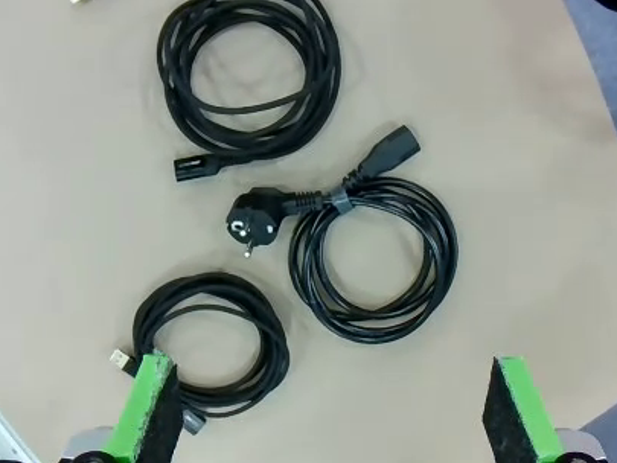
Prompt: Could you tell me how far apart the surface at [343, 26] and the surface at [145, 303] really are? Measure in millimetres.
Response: 258 millimetres.

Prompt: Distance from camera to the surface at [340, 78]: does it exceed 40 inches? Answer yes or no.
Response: No.

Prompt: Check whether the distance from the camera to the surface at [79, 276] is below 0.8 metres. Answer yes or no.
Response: Yes.

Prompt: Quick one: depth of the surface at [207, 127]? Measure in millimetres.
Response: 385 millimetres.

